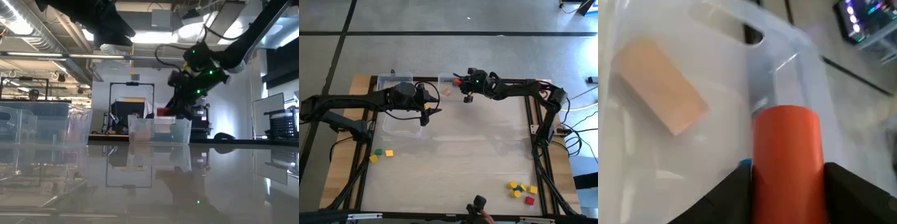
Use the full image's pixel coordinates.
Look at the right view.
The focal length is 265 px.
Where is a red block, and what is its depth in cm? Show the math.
Pixel: (789, 176)
Edges: (754, 193), (824, 192)
Span in the image = sqrt((824 - 754)^2 + (193 - 192)^2) = 70 px
Physical span: about 2.5 cm
Distance = focal length * physical span / span in the image = 265 * 2.5 / 70 = 9.5 cm
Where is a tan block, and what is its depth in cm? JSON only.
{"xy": [658, 86], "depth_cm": 16.6}
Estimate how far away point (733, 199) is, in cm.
7.4
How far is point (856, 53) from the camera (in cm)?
284.6
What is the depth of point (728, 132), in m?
0.226
